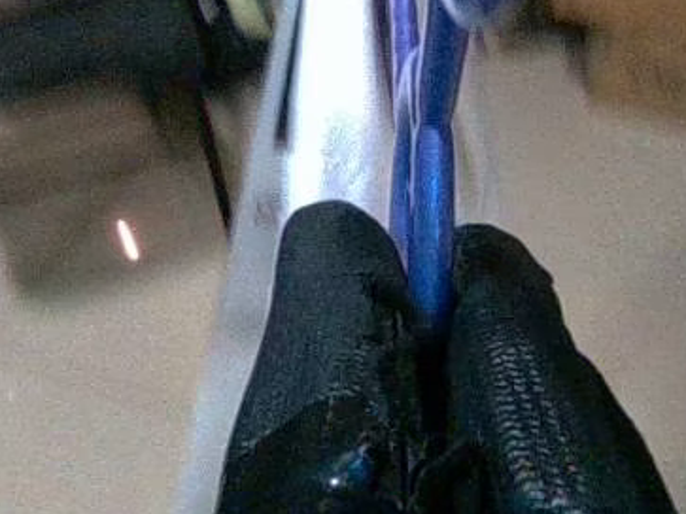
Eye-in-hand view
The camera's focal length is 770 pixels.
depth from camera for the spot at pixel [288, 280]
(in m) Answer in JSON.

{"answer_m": 0.080}

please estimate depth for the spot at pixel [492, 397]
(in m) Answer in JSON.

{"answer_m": 0.066}

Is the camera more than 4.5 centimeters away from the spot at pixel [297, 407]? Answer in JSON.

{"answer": true}

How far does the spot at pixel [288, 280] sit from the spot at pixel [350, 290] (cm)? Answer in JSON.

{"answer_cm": 0.8}

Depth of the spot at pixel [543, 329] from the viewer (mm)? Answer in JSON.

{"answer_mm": 72}

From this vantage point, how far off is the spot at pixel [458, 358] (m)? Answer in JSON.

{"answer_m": 0.072}

